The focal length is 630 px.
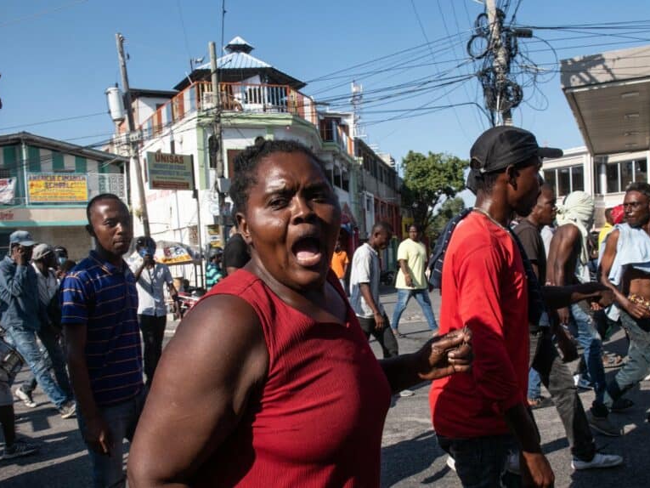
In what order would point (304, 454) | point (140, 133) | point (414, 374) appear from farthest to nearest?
point (140, 133)
point (414, 374)
point (304, 454)

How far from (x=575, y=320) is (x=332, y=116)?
94.9 ft

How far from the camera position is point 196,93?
26482mm

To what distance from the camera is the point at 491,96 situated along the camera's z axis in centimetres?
1478

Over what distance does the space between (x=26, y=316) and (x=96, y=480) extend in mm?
4694

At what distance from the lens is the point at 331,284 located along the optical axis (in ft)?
6.71

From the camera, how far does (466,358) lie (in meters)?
2.02

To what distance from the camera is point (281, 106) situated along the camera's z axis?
2750 centimetres

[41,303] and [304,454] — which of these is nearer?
[304,454]

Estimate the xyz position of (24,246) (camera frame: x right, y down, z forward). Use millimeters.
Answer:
(-3377, 34, 7207)

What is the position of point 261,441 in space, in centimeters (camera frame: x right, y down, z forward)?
(-14, 45, 143)

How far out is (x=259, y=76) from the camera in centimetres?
3301

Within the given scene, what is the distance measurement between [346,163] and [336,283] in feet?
111

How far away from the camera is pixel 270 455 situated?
4.70ft

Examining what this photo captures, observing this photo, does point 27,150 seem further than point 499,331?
Yes

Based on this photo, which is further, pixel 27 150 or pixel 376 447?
pixel 27 150

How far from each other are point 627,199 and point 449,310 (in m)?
3.54

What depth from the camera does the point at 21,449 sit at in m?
5.77

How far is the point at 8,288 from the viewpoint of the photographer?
283 inches

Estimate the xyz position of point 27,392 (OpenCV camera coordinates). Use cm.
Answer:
(-371, 185, 800)

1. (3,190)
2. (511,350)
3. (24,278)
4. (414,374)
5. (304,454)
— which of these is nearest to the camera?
(304,454)

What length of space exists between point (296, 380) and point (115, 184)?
1317 inches

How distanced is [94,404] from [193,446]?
1.88m
